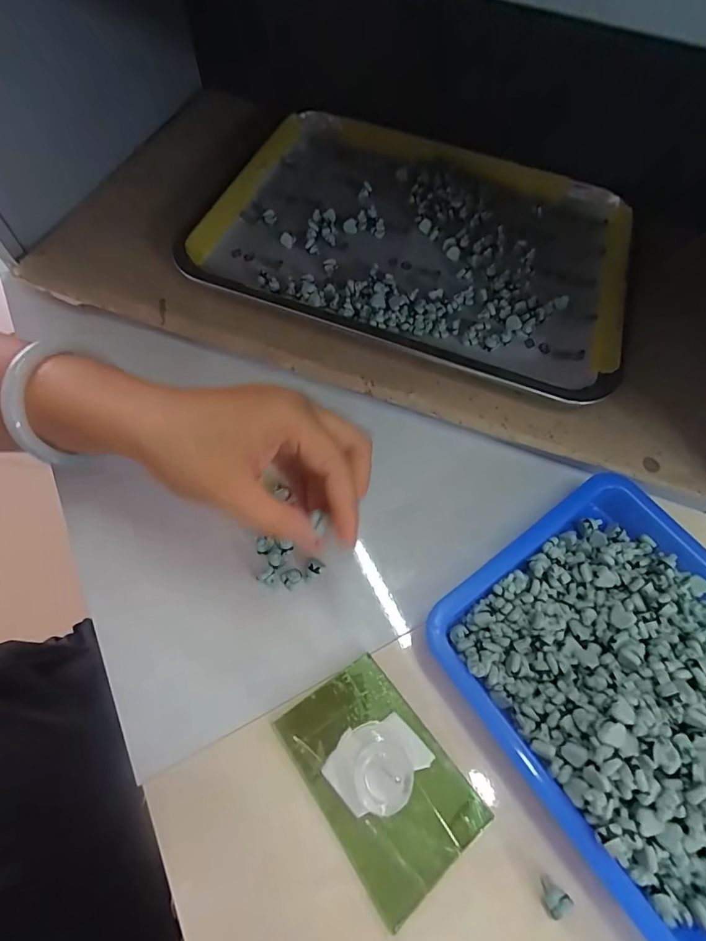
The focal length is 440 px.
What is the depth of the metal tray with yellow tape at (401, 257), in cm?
36.5
